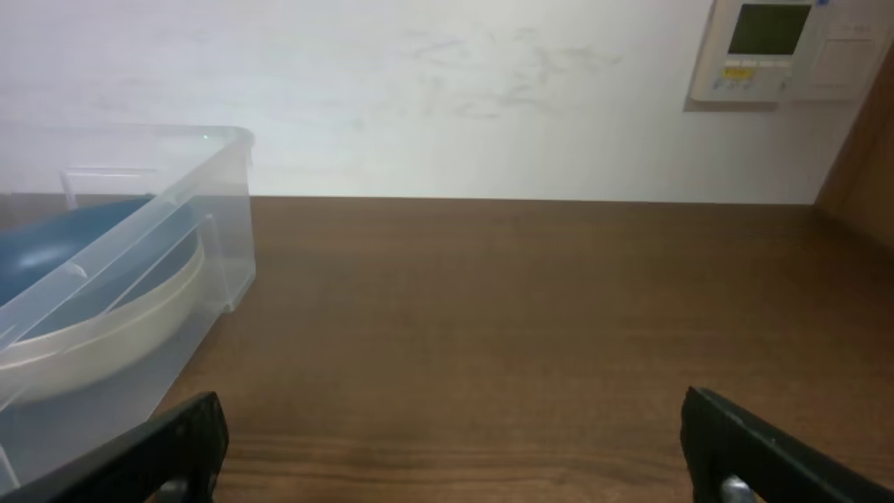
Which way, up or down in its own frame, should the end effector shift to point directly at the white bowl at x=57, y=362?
It's down.
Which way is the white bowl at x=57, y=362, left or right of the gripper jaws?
For the white bowl at x=57, y=362, it's left.
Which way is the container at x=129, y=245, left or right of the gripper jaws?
For the container at x=129, y=245, it's left.
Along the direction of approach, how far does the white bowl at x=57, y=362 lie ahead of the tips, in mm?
90 mm more.
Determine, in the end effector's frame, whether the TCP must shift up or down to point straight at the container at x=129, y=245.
Move down.
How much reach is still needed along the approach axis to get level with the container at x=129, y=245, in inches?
5.6 in or so.
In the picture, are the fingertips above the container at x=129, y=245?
No.
